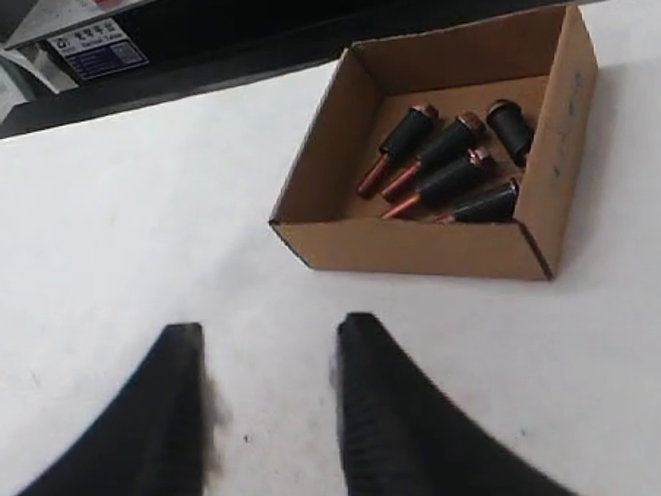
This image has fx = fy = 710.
Depth to the box, please. Round it.
33 cm.

How wide does the box measure? Round it.
16 cm.

